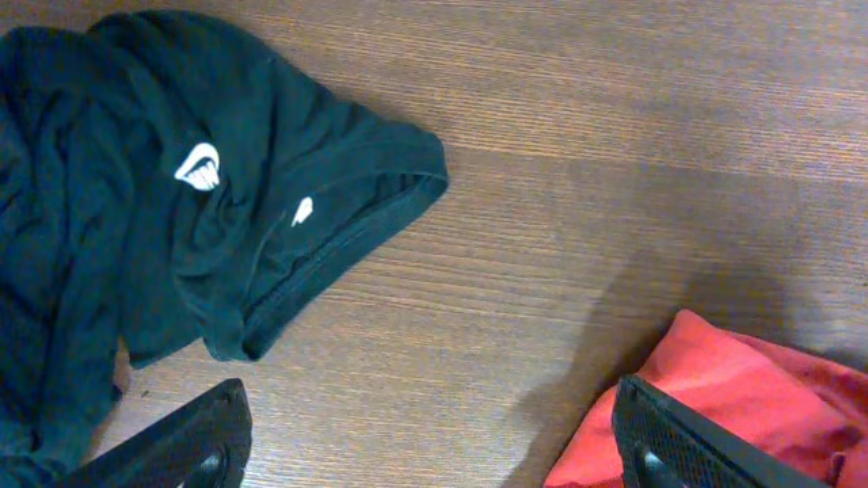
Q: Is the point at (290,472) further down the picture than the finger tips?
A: yes
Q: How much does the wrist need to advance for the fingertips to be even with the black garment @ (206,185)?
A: 17.3 cm
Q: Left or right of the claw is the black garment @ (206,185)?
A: left
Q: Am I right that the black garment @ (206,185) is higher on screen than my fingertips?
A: yes
